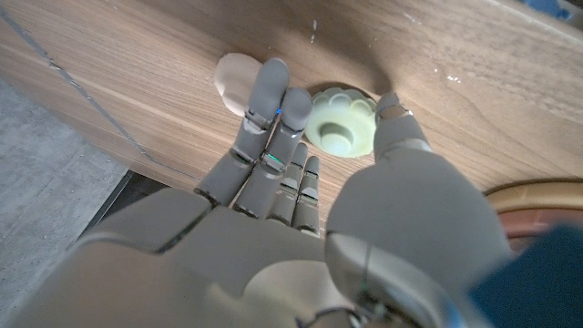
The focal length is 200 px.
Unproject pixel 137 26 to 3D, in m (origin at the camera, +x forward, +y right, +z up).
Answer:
(0.161, -0.125, 0.106)

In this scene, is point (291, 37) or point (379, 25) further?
point (291, 37)

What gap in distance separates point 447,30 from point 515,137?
3.47 inches

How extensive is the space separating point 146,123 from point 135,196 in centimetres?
52.7

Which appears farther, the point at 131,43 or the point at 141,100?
the point at 141,100

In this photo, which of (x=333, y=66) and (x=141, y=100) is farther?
(x=141, y=100)

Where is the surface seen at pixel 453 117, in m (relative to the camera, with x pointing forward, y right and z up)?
(0.136, 0.106, 0.033)

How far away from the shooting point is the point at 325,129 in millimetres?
155

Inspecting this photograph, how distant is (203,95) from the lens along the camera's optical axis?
207mm

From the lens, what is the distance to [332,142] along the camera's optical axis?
0.509 ft

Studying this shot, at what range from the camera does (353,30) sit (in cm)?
11.2

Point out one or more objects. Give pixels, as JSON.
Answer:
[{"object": "green ring", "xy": [342, 126]}, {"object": "pale peach ring", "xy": [238, 80]}]

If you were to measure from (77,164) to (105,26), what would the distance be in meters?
0.596

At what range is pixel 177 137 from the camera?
0.322m

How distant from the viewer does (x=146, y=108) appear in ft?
0.907

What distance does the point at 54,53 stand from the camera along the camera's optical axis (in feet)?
0.776

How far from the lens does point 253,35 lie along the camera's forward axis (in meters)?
0.134

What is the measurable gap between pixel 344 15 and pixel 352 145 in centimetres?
8.0
